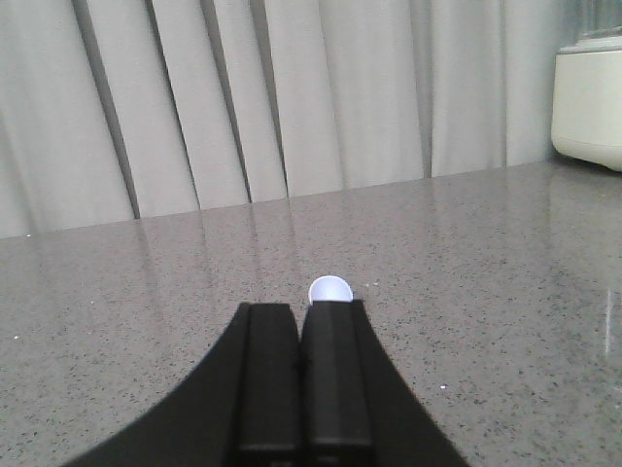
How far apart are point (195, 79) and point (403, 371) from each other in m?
0.533

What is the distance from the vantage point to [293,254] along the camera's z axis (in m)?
0.552

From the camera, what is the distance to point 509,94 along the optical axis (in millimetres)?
762

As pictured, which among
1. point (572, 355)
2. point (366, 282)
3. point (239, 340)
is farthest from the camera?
point (366, 282)

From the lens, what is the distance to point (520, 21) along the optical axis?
73.0 centimetres

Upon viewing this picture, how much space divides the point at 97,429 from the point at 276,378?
11.21 inches

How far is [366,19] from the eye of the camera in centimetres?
72.1

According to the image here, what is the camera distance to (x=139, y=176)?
0.751m

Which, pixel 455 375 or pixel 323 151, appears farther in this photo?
pixel 323 151

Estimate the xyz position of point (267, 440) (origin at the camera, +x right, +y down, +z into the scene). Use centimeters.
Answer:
(-0.5, 3.3, 7.0)

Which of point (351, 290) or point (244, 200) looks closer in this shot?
point (351, 290)

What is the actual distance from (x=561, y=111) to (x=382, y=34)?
0.947 feet

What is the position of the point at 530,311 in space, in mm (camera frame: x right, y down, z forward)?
(180, 77, 377)

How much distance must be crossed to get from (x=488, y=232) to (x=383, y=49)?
337 mm

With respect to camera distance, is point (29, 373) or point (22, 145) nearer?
point (29, 373)

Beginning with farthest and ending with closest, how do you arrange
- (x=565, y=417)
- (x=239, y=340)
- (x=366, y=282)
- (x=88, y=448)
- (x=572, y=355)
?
(x=366, y=282) > (x=572, y=355) > (x=88, y=448) > (x=565, y=417) > (x=239, y=340)

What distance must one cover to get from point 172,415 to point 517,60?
2.647ft

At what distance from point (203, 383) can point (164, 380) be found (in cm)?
30.1

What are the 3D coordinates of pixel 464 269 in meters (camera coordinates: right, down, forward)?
(0.157, 0.054, 0.458)

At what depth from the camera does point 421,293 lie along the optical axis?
42.7 centimetres

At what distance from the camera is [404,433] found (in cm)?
7.0

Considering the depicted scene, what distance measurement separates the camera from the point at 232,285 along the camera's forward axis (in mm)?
494

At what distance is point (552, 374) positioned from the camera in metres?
0.307
